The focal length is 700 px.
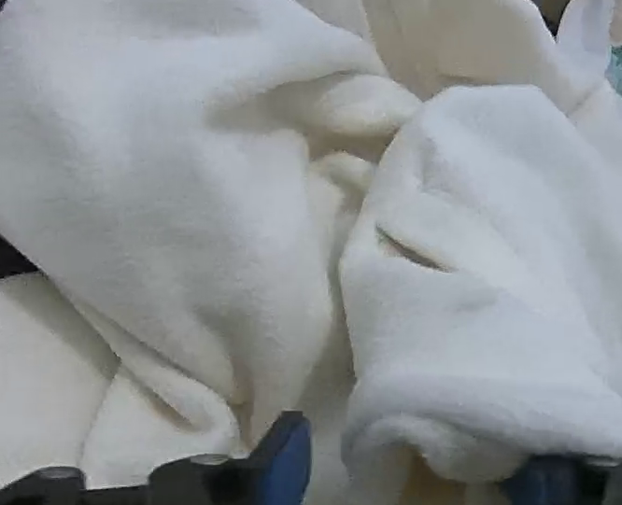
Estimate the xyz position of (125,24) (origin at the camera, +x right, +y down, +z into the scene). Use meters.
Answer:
(-0.050, -0.060, 0.176)

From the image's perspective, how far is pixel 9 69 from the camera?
0.168 m

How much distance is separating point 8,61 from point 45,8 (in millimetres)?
17

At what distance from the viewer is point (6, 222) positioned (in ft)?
0.570

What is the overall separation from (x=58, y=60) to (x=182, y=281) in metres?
0.066

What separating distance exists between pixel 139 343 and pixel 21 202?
0.049 metres

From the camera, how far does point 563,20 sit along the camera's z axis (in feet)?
2.092

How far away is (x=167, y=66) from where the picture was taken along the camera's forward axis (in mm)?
175

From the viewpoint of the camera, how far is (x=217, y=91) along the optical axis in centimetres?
17.8

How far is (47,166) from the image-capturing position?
0.167 meters

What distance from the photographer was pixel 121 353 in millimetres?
184

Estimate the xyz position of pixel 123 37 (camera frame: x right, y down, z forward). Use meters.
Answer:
(-0.050, -0.056, 0.175)

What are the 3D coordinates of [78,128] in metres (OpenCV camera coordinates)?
(-0.057, -0.030, 0.164)

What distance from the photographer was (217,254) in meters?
0.178

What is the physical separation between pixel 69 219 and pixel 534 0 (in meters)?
0.639

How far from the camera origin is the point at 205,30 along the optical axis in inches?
7.20
